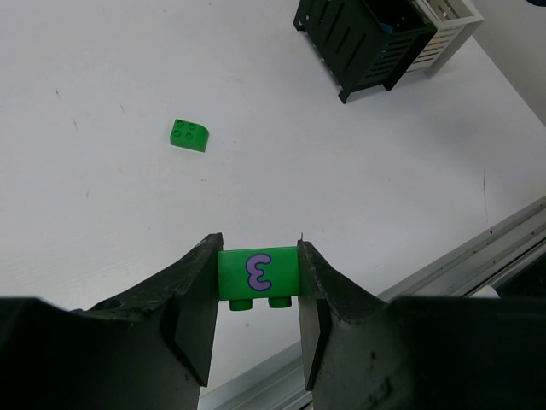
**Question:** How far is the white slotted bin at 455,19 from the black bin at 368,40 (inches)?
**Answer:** 6.1

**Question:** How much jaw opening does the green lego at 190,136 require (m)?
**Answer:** 0.048

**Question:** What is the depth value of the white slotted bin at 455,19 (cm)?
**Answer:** 49.8

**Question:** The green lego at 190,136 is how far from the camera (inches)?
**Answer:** 17.6

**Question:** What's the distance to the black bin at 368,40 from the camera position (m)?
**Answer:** 0.462

